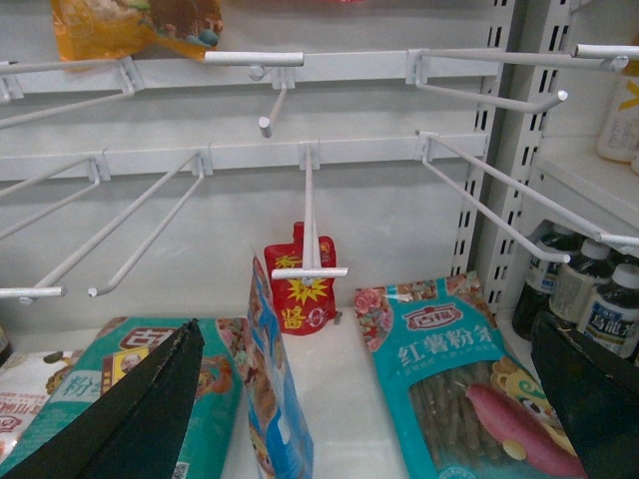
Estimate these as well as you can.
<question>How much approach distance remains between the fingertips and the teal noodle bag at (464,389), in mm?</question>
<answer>228mm</answer>
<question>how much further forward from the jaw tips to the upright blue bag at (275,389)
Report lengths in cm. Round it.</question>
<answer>14cm</answer>
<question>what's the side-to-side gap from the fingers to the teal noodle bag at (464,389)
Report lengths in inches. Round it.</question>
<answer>Right by 6in</answer>
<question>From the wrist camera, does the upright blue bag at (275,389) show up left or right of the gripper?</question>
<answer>Left</answer>
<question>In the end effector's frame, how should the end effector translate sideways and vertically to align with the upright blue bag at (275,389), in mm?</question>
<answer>Left by 49mm, down by 183mm</answer>
